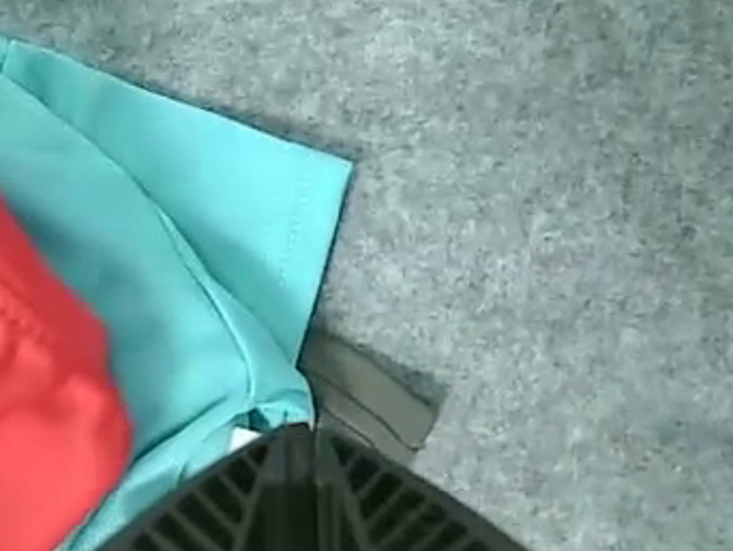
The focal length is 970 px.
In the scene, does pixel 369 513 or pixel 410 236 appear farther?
pixel 410 236

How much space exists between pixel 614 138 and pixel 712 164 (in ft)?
0.08

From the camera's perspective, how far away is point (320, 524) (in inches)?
4.72

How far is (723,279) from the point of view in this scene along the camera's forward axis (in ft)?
0.79

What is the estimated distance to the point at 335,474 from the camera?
0.12 metres

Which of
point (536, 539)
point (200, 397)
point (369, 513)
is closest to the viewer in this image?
point (369, 513)

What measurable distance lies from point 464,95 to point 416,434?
85 mm

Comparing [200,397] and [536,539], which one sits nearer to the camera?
[200,397]

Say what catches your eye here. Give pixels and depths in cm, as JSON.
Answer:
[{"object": "teal shirt", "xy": [170, 230], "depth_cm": 23.1}, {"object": "dark grey cloth", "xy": [374, 397], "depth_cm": 24.2}]

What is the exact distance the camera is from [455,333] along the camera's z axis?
0.24m

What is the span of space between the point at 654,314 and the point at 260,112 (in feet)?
0.36

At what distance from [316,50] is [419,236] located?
53mm

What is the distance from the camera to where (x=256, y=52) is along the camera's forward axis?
24.2 cm

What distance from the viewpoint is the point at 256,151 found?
23.7 centimetres

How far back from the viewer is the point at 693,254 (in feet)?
0.79

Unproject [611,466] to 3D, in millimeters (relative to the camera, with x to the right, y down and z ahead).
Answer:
(62, 48, 245)

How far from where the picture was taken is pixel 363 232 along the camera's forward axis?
0.799 ft

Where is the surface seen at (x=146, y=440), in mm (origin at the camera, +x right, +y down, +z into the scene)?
(-48, 36, 210)
